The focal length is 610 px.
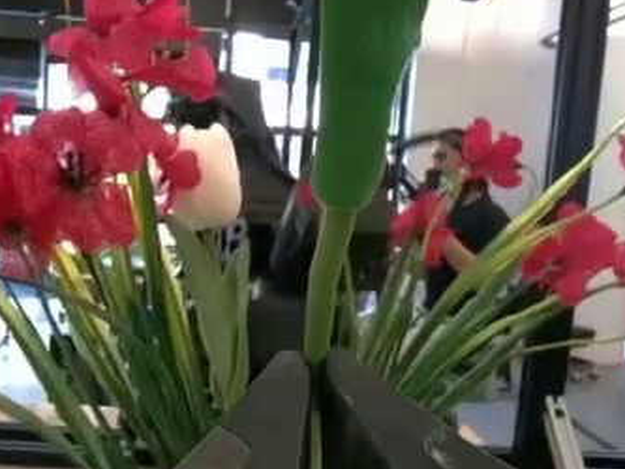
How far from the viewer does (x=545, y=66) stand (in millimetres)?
4161

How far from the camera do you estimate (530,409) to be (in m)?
0.676

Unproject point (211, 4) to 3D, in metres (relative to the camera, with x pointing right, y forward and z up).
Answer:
(-0.614, 3.676, 1.369)

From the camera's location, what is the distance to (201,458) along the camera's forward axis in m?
0.065

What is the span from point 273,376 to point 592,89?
0.639 meters

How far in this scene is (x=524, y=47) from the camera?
4.145 m

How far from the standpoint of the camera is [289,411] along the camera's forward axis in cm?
7.8

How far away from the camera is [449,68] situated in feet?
13.404

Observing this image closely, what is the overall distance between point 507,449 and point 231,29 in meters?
3.411

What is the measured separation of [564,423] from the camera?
0.658m

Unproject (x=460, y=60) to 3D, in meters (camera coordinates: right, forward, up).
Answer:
(0.942, 4.093, 1.112)

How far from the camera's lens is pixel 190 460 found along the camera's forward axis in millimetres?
65

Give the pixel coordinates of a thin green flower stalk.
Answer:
[363,102]
